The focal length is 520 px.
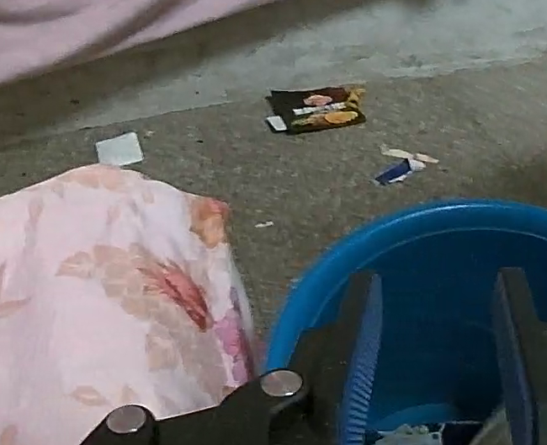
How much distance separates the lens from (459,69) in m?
1.297

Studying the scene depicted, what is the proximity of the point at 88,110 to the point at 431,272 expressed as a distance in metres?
0.965

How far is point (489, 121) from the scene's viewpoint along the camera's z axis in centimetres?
114.6

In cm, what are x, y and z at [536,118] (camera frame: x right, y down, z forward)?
(65.5, -25.8, 115.9)

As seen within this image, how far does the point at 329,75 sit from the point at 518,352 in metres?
1.193

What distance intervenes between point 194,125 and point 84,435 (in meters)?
1.001

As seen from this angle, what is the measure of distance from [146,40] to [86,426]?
868mm

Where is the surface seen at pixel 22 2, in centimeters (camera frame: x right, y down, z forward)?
(-48.1, -35.6, 79.6)

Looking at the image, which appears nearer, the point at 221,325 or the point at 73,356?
the point at 73,356

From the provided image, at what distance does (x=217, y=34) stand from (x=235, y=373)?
0.914 m

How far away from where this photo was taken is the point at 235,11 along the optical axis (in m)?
0.945

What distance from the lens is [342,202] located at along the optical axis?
98.0 centimetres

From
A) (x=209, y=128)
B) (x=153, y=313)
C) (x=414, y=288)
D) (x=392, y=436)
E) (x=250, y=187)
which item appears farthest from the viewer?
(x=209, y=128)

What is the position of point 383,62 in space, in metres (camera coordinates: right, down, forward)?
(0.265, -0.396, 1.223)

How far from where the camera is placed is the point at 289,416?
0.080 m

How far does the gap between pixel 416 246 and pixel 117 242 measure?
18.8cm

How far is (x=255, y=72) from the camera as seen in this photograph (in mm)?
1156

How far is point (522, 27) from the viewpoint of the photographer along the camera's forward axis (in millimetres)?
1233

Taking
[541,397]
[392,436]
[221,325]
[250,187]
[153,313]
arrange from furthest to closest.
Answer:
[250,187] > [392,436] > [221,325] > [153,313] > [541,397]

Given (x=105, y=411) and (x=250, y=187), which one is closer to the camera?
(x=105, y=411)

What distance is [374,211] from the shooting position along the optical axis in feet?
3.155

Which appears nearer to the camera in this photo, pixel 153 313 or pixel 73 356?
pixel 73 356

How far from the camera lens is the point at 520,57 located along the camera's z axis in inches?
51.61
